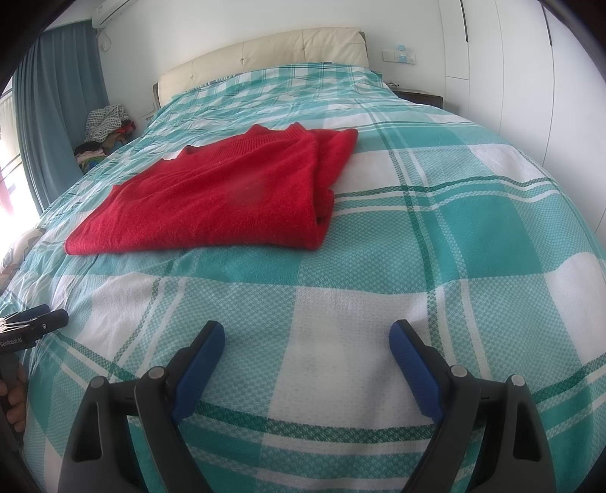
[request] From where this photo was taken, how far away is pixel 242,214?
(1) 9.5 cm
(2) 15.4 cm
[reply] (2) 15.4 cm
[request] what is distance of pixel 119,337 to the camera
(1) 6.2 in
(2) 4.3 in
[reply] (2) 4.3 in
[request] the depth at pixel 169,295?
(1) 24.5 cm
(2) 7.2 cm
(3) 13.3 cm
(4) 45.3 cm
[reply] (3) 13.3 cm
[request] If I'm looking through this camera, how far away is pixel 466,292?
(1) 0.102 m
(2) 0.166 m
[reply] (1) 0.102 m
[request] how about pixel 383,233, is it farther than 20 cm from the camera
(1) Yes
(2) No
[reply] (2) No
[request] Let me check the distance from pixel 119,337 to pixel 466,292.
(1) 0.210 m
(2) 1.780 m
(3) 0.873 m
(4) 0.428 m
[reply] (1) 0.210 m
